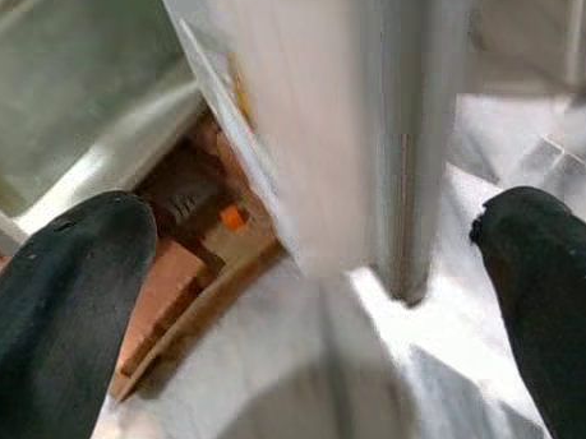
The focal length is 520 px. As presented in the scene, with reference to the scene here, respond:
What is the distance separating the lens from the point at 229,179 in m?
0.884

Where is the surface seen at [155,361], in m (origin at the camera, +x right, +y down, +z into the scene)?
(-0.212, 0.217, 0.802)

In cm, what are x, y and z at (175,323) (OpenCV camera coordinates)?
(-18.2, 15.9, 80.5)

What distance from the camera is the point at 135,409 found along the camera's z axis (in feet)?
2.591

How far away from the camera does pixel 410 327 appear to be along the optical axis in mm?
801

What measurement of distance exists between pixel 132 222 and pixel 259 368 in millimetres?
742

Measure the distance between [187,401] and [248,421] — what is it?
99mm

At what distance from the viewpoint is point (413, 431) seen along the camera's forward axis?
2.413ft

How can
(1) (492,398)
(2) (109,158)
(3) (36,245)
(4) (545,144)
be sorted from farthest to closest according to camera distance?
(4) (545,144) → (1) (492,398) → (2) (109,158) → (3) (36,245)

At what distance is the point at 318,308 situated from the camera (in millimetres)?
833

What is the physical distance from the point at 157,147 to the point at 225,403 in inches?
15.38

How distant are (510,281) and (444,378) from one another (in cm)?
72.7

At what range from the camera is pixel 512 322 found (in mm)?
93

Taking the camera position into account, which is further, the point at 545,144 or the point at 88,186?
the point at 545,144

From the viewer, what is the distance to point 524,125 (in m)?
0.947

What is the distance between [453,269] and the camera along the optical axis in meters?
0.835

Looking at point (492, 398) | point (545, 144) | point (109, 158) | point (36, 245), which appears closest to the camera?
point (36, 245)

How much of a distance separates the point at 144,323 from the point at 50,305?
0.759 m

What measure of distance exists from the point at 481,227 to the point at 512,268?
13 millimetres

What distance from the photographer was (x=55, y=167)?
24.00 inches

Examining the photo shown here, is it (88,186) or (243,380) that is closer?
(88,186)

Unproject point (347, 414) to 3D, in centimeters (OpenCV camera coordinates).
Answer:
(7.7, 27.5, 75.6)
